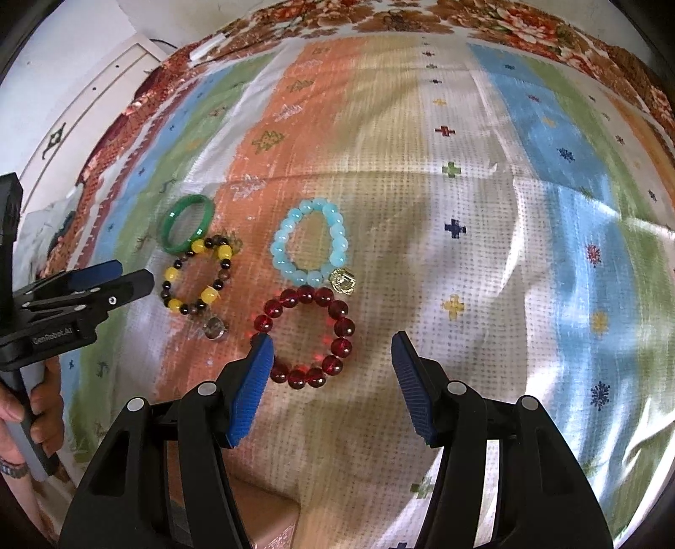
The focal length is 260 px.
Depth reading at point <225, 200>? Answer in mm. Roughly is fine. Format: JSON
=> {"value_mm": 240}
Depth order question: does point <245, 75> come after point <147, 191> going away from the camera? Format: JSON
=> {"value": true}
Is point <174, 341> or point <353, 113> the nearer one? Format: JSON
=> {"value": "point <174, 341>"}
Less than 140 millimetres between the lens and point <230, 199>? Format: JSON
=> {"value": false}
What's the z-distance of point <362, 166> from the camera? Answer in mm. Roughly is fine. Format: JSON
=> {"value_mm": 211}
